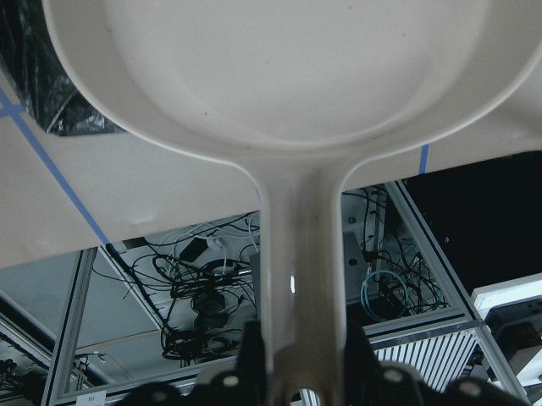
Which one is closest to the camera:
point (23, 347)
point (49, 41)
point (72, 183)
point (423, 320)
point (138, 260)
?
point (49, 41)

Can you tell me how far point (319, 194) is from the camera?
13.8cm

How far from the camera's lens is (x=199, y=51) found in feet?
0.625

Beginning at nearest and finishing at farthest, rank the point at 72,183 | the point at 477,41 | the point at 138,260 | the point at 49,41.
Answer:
the point at 477,41, the point at 49,41, the point at 72,183, the point at 138,260

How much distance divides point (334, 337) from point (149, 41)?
0.158m

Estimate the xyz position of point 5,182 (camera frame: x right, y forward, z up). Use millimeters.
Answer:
(-319, 468, 26)

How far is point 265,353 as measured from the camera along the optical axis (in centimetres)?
12.8

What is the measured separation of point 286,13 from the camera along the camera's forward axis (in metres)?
0.189

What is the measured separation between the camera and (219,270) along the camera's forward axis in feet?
5.355

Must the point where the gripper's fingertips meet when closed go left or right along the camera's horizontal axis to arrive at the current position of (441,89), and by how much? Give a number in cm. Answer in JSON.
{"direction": "right", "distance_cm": 6.9}

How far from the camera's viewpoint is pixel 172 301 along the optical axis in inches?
68.16

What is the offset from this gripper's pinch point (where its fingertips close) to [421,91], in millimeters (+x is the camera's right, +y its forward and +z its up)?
(60, 30, 112)

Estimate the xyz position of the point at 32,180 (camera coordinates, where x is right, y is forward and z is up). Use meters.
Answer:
(-0.289, 0.473, 0.029)

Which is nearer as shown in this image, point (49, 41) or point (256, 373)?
point (256, 373)

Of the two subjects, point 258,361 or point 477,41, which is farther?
point 477,41

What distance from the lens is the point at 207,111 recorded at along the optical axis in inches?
7.60

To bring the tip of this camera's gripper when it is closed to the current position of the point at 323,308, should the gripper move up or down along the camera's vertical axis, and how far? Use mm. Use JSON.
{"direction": "up", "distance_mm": 23}

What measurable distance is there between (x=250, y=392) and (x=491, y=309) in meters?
1.202

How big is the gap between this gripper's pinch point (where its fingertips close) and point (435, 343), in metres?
0.972

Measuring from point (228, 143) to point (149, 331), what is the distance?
6.428ft

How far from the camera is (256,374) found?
12.1 cm

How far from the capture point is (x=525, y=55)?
0.524ft

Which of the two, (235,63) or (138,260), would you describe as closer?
(235,63)

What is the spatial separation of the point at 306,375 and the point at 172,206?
0.444 m

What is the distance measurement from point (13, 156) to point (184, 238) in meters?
1.048

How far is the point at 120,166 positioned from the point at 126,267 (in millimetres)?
1168

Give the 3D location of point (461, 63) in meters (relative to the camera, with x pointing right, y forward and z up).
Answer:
(0.089, 0.185, 0.066)
